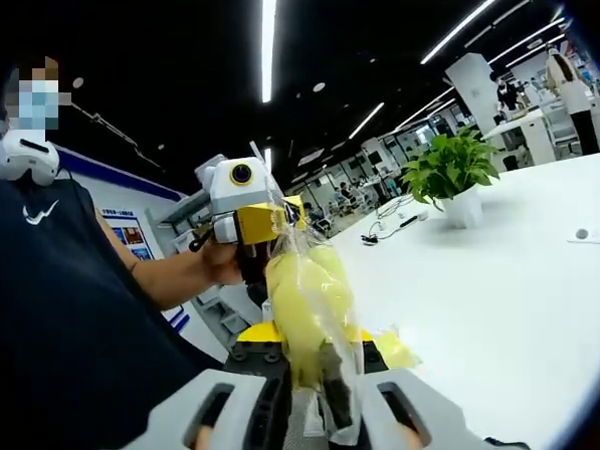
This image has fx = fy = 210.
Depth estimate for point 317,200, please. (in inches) about 222.4 inches
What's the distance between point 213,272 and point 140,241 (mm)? about 2138 millimetres
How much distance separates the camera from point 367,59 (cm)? about 264.2 centimetres
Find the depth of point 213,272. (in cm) about 27.7 centimetres
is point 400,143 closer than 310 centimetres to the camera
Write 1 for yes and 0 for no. 0
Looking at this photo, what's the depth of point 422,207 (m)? about 1.083 metres
